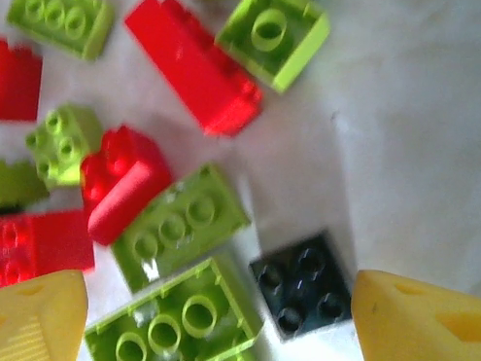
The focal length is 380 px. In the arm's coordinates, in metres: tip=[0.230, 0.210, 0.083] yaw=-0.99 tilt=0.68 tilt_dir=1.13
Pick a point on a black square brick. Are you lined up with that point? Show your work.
Black square brick: at (303, 282)
Going straight down, the gripper lands at: (276, 254)
Error right in the image ~ 0.011 m
Error up in the image ~ -0.009 m
Image right, in the arm's axes = (cos(yaw), sin(yaw)) = (cos(-0.99), sin(-0.99)) = (0.549, -0.836)
Image up, in the arm's axes = (-sin(yaw), cos(yaw)) = (0.836, 0.549)
Move = error right * image right + error up * image up = 0.011 * (0.549, -0.836) + (-0.009) * (0.836, 0.549) = (-0.001, -0.014) m
New position = tip + move = (0.230, 0.210) + (-0.001, -0.014) = (0.229, 0.196) m
Length of the move = sqrt((-0.001)**2 + (-0.014)**2) = 0.014 m
Lined up (within 0.02 m)? 0.014 < 0.02, so yes
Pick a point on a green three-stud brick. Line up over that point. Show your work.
Green three-stud brick: at (174, 326)
Going straight down, the gripper lands at: (276, 254)
Error right in the image ~ -0.034 m
Error up in the image ~ -0.025 m
Image right, in the arm's axes = (cos(yaw), sin(yaw)) = (cos(-0.99), sin(-0.99)) = (0.549, -0.836)
Image up, in the arm's axes = (-sin(yaw), cos(yaw)) = (0.836, 0.549)
Move = error right * image right + error up * image up = -0.034 * (0.549, -0.836) + (-0.025) * (0.836, 0.549) = (-0.040, 0.015) m
New position = tip + move = (0.230, 0.210) + (-0.040, 0.015) = (0.190, 0.225) m
Length of the move = sqrt((-0.040)**2 + 0.015**2) = 0.043 m
Lined up before the move (within 0.02 m)? 0.043 >= 0.02, so no
